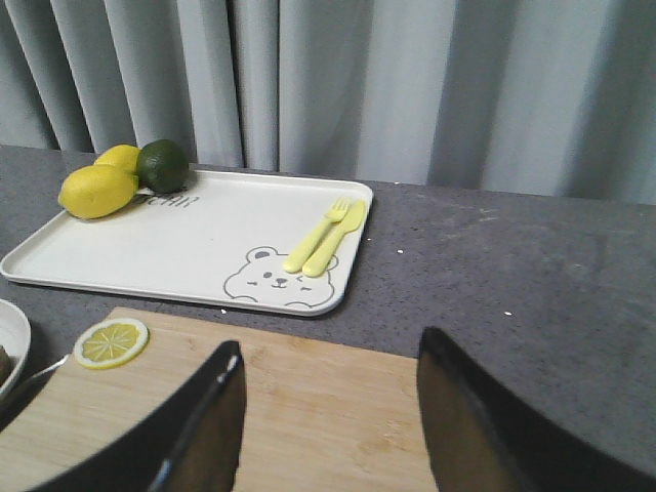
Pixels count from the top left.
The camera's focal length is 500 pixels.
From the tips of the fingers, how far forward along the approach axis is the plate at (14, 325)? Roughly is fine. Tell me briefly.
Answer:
0.29m from the fingertips.
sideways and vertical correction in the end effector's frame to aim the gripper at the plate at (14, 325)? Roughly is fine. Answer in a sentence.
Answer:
Move the gripper 0.27m left and 0.16m down.
